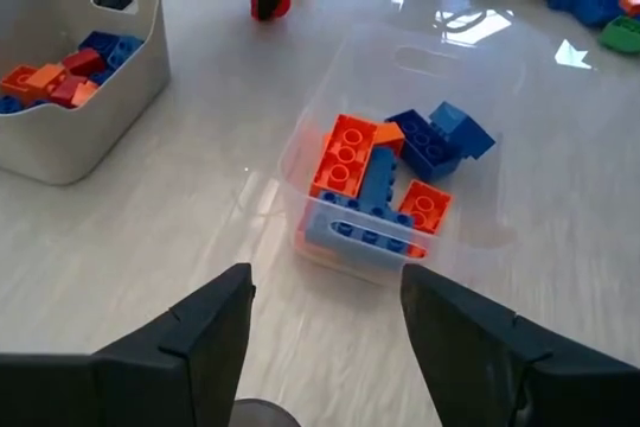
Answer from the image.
| the orange block at <344, 159> width estimate | 1.3in. |
| distance the orange block at <344, 159> to the red block at <83, 63> | 10.6in. |
| farthest of the red block at <83, 63> and the orange block at <344, 159> | The red block. |
